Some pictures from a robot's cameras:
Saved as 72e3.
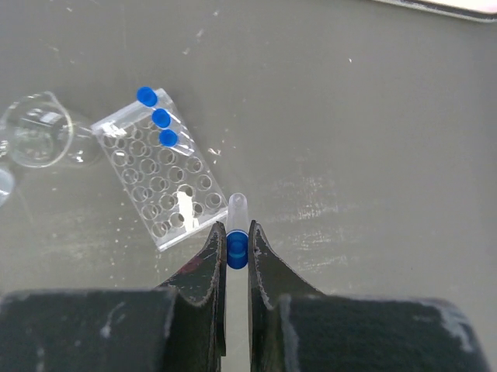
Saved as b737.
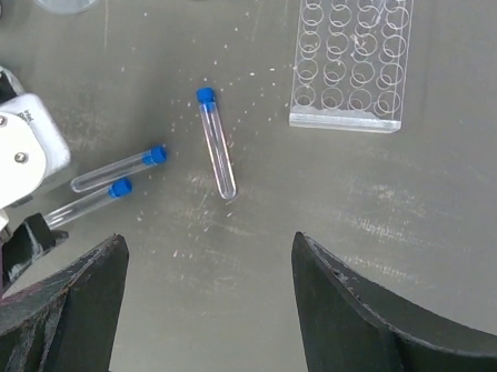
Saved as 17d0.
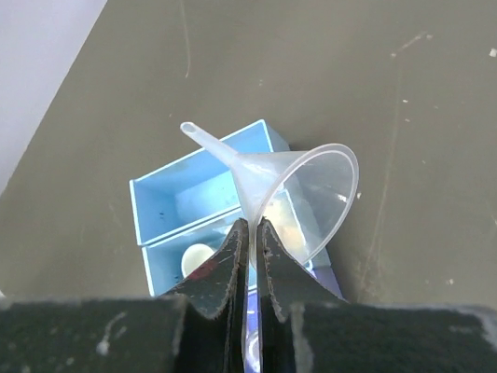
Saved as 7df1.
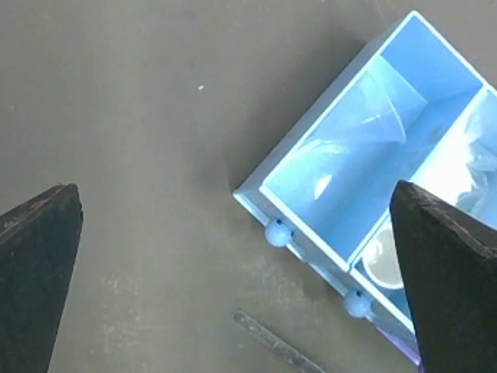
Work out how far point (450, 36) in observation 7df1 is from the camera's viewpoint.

roughly 18.3in

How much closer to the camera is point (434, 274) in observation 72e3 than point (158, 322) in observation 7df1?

2.7in

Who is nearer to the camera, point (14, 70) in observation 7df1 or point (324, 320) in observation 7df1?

point (14, 70) in observation 7df1

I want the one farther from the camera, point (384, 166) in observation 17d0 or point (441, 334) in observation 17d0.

point (384, 166) in observation 17d0

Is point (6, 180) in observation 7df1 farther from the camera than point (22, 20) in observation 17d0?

no

